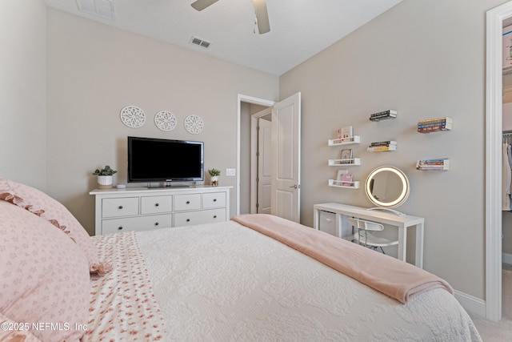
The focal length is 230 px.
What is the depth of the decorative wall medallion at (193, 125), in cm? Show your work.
Edges: (193, 114), (193, 134)
Actual span ≈ 28.3 cm
Span in pixels = 134 − 114 = 20 px
Depth = focal length × actual span / span in pixels = 230 × 28.3 / 20 = 325.4 cm
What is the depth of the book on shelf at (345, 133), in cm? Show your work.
Edges: (348, 125), (348, 141)
Actual span ≈ 18.8 cm
Span in pixels = 141 − 125 = 16 px
Depth = focal length × actual span / span in pixels = 230 × 18.8 / 16 = 270.2 cm
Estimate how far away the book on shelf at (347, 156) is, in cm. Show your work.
Edges: (346, 148), (346, 164)
Actual span ≈ 18.8 cm
Span in pixels = 164 − 148 = 16 px
Depth = focal length × actual span / span in pixels = 230 × 18.8 / 16 = 270.2 cm
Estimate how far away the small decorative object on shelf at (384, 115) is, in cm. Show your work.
Edges: (369, 118), (397, 113)
Actual span ≈ 29.1 cm
Span in pixels = √((397 − 369)² + (118 − 113)²) = 28 px
Depth = focal length × actual span / span in pixels = 230 × 29.1 / 28 = 239.0 cm
